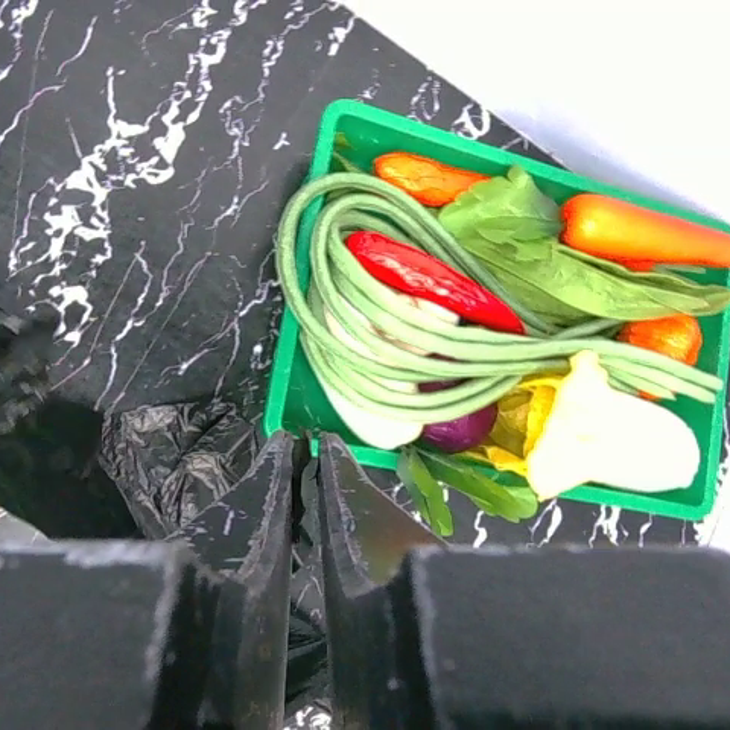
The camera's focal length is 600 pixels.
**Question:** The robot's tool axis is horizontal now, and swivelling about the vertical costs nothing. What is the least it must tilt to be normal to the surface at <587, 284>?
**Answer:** about 53°

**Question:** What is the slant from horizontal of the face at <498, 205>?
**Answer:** about 17°

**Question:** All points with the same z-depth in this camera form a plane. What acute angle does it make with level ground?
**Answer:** about 20°

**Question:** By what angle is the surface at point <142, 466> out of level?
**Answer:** about 1°

